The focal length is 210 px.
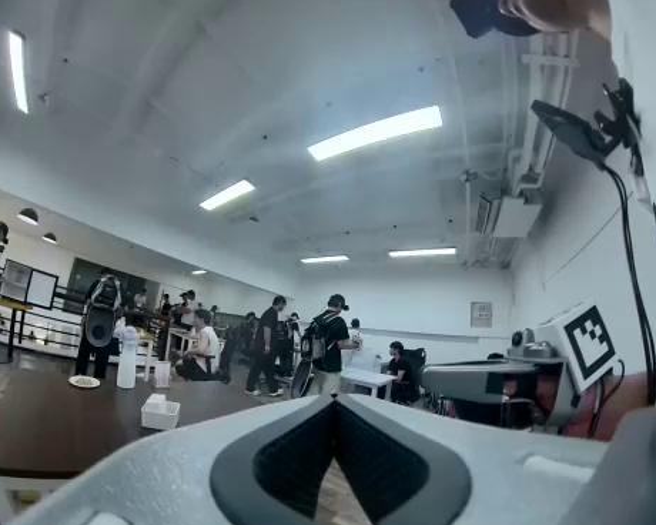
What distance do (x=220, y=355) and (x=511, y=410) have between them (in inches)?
127.19

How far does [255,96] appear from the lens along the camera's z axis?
2360mm

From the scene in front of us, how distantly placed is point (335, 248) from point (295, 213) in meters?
1.548

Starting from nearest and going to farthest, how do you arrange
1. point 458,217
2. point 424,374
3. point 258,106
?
point 424,374, point 258,106, point 458,217

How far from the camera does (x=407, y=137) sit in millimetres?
2477

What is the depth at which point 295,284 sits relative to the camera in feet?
21.109

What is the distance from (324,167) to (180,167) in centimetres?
271.0

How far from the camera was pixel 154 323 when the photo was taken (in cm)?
443.4

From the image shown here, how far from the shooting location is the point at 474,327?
4123 millimetres

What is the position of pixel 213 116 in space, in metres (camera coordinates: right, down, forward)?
(-1.618, -2.106, 2.640)

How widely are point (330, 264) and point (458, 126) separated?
459.4cm

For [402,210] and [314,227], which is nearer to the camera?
[402,210]

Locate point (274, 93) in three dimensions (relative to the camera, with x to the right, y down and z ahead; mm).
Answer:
(-656, -2073, 2310)

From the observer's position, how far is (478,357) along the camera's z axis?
387.8 cm

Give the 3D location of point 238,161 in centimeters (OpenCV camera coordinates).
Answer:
(-149.1, -171.4, 341.8)

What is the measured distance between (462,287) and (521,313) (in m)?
1.427

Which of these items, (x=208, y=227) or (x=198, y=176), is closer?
(x=198, y=176)

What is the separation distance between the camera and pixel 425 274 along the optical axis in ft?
16.143

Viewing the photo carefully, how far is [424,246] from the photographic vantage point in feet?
15.132

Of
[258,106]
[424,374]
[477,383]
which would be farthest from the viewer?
[258,106]

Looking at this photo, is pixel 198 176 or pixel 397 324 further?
pixel 397 324

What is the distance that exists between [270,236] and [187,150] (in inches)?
108.05

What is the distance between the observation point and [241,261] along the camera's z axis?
206.07 inches
